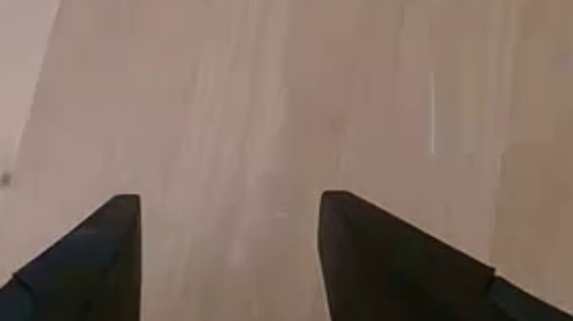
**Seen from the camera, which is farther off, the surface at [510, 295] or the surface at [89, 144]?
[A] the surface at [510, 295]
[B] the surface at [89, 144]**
B

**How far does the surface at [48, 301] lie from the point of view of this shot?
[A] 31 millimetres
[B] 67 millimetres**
B

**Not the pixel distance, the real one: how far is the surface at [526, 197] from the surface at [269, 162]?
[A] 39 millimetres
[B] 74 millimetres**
B

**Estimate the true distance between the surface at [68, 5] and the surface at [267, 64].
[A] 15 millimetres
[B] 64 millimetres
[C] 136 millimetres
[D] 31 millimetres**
B

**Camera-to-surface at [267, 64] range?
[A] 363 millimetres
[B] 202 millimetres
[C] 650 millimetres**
B

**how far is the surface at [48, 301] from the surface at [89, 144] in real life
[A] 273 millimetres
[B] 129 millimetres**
B

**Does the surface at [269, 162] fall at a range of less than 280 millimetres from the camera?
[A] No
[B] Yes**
B

